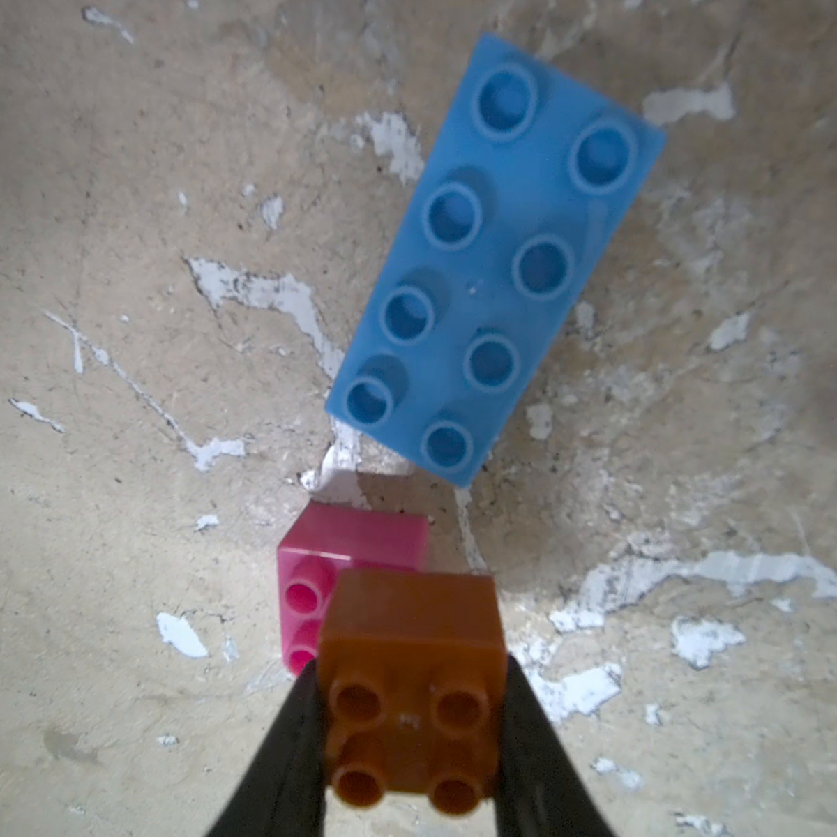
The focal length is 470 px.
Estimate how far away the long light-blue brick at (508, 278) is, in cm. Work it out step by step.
True size ≈ 3.1 cm
Opposite edges: (403, 221), (567, 311)
Size in the image = √((567 - 403)² + (311 - 221)²) = 187 px
Depth = focal length · true size / size in the image = 470 · 3.1 / 187 = 7.8 cm
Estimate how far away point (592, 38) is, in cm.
8.4
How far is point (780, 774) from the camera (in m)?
0.12
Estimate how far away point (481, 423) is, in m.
0.09
